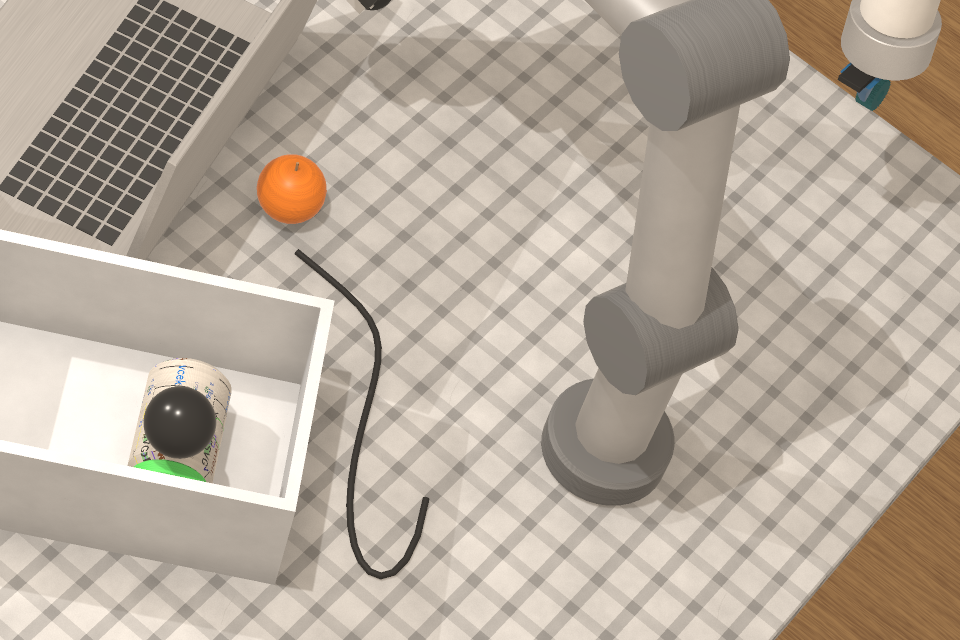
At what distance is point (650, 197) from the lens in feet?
6.508

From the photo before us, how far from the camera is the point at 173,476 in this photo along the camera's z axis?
203.3 centimetres

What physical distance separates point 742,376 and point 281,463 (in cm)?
42.4

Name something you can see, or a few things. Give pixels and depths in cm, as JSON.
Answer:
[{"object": "laptop", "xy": [125, 109], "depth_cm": 235.0}]

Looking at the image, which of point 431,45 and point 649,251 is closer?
point 649,251

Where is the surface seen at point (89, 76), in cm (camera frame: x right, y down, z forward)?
(-34.6, -21.6, 236.3)

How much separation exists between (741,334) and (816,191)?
7.40 inches

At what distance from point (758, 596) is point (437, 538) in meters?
0.273

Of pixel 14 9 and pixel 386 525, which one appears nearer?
pixel 386 525

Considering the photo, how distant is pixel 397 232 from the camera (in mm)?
2350

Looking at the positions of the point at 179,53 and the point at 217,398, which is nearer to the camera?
the point at 217,398

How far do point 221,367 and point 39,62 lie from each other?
1.129 ft

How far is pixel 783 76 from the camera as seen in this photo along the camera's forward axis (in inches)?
75.27

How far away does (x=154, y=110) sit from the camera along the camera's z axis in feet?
7.729

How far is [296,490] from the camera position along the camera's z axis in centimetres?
204.7

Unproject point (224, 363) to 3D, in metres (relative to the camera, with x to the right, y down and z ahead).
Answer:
(-0.213, 0.036, 2.228)

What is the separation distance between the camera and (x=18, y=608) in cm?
207.9

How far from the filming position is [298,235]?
232.8 cm
